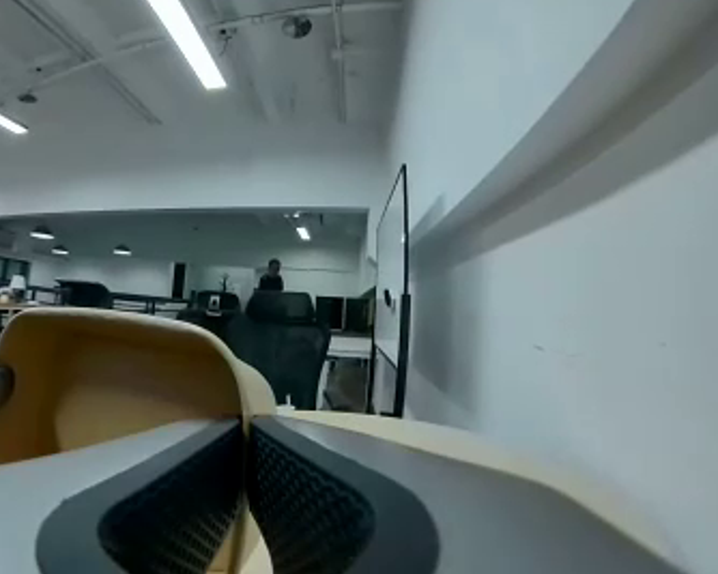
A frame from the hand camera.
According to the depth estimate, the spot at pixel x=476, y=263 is 149 centimeters from the camera.
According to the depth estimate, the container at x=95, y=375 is 13 centimeters from the camera.
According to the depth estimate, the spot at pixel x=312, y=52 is 242 centimeters from the camera.
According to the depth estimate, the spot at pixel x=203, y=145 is 332 centimeters from the camera.
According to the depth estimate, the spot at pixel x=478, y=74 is 94 centimeters from the camera.
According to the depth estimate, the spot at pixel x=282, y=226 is 519 centimeters from the camera.
